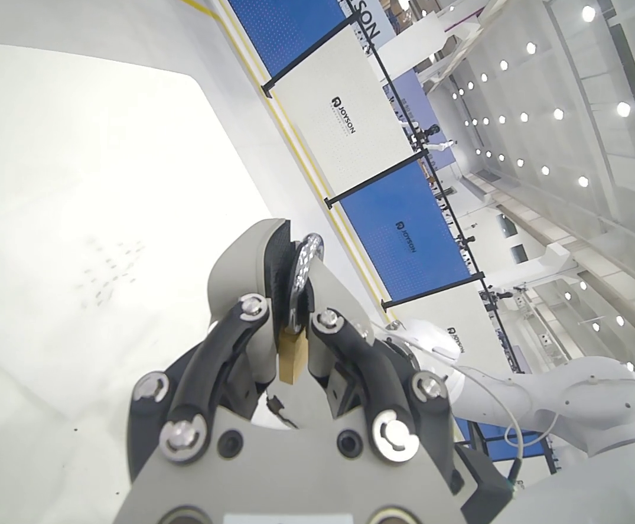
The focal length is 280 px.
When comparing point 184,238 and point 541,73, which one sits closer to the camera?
point 184,238

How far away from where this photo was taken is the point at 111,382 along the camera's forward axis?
0.999ft

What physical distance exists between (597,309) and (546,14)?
724.1cm

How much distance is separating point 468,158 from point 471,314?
26.573ft

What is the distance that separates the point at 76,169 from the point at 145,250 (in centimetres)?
13.8

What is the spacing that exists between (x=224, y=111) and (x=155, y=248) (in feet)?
6.872

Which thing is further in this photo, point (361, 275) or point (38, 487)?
point (361, 275)

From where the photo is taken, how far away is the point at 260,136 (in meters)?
2.502

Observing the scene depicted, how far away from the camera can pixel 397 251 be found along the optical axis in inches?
130.46

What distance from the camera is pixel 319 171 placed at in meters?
3.145

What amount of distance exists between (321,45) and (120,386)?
3.171 m

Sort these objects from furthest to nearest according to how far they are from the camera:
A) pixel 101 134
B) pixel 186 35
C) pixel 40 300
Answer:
1. pixel 186 35
2. pixel 101 134
3. pixel 40 300

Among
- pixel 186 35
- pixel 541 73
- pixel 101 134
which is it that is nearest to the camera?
pixel 101 134

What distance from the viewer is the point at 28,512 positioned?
207 mm

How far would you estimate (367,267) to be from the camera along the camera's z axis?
3.481 meters

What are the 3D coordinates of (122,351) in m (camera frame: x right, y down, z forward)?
(-0.238, 0.110, 0.326)

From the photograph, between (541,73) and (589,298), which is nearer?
(541,73)

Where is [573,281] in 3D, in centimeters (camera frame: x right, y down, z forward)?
(687.5, 53.1, 766.0)

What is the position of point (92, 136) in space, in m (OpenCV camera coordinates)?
(-0.326, -0.181, 0.365)

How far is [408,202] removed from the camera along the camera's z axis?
3.038 metres

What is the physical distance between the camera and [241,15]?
2580 mm

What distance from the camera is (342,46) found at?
8.236ft

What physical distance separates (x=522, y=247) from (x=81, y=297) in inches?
413.77
